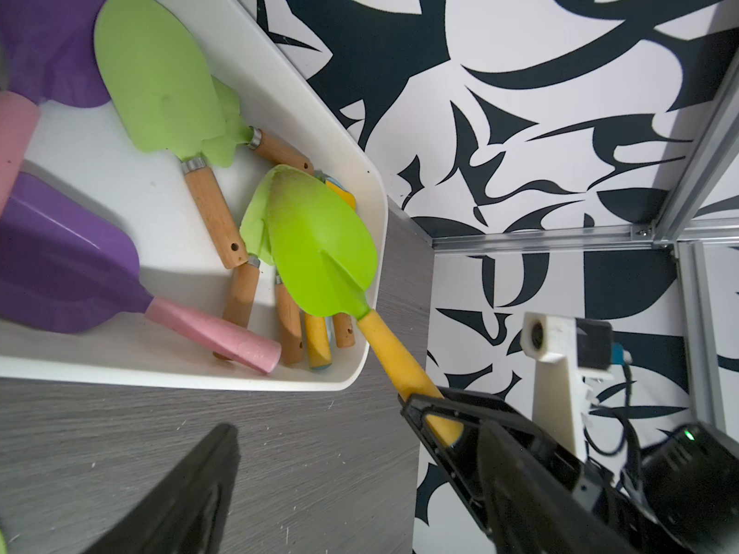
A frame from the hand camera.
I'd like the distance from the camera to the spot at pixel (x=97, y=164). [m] 0.194 meters.
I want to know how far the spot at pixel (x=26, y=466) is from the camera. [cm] 17.6 centimeters.
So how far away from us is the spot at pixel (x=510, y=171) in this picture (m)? 0.506 meters.
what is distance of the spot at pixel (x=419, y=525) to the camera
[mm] 711 millimeters.
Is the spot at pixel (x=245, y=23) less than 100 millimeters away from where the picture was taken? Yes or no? No.
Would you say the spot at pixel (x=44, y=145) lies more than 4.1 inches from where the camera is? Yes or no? Yes.
